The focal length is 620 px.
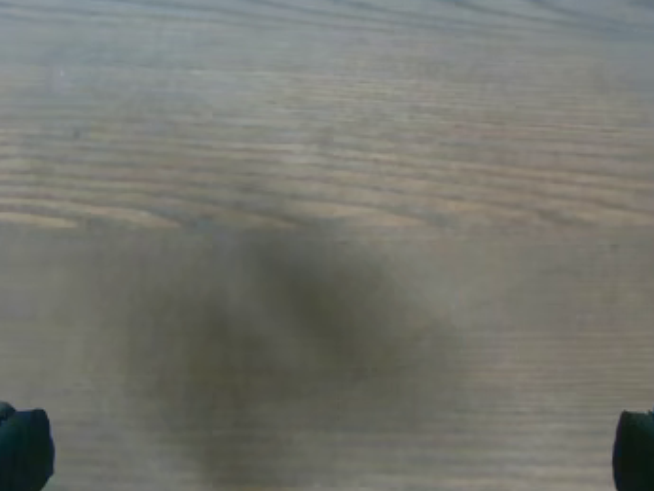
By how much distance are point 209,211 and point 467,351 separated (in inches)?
7.24

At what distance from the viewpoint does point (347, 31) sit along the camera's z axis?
0.500 metres

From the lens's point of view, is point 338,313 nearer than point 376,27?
Yes

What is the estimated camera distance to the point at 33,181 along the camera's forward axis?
1.325 ft

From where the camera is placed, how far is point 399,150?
0.440 meters

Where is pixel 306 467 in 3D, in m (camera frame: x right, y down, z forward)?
(-0.011, 0.116, 0.327)

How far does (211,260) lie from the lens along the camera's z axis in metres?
0.384

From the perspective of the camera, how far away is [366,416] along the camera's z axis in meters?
0.342

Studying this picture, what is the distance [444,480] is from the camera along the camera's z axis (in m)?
0.329

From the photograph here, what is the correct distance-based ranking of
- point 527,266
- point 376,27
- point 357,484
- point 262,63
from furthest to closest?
point 376,27 > point 262,63 > point 527,266 > point 357,484

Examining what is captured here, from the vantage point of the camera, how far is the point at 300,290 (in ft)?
1.239

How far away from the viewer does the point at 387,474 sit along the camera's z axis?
328mm

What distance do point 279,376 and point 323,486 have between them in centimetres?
6.3

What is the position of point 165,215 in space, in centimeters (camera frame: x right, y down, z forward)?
(-10.4, -2.0, 39.8)

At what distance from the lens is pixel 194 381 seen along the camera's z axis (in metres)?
0.345

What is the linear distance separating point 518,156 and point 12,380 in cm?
35.6

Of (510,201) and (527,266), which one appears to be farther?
(510,201)

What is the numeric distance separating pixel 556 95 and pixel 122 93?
13.12 inches

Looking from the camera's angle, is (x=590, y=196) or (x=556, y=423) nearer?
(x=556, y=423)

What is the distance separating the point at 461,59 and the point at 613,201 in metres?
0.164

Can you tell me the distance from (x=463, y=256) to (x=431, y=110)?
0.415 ft

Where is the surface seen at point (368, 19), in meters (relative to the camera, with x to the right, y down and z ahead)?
(0.035, -0.190, 0.511)

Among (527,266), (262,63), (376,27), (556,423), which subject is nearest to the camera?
(556,423)
